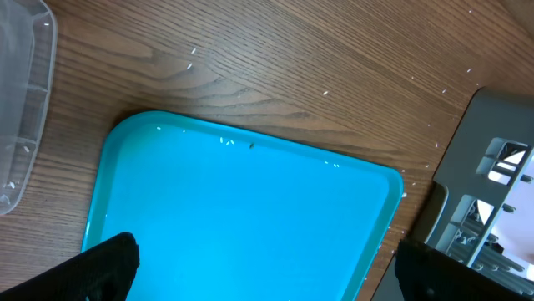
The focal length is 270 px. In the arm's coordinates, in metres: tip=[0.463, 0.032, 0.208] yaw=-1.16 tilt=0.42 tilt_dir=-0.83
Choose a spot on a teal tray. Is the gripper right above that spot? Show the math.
Teal tray: pixel (256, 212)
Where the gripper would land: (188, 125)
Offset right in the picture ≈ 0.074 m
Offset up in the picture ≈ -0.120 m
Picture right, in the arm's axes = (cos(yaw), sin(yaw)) = (cos(-1.16), sin(-1.16)) = (0.399, -0.917)
Picture up, in the arm's axes = (-sin(yaw), cos(yaw)) = (0.917, 0.399)
Move = offset right × picture right + offset up × picture up = 0.074 × (0.399, -0.917) + (-0.120) × (0.917, 0.399) = (-0.081, -0.116) m
Target = tip + move = (0.463, 0.032) + (-0.081, -0.116) = (0.382, -0.084) m
Length of the move = √((-0.081)² + (-0.116)²) = 0.141 m
Lined up (within 0.02 m)? 0.141 ≥ 0.02, so no
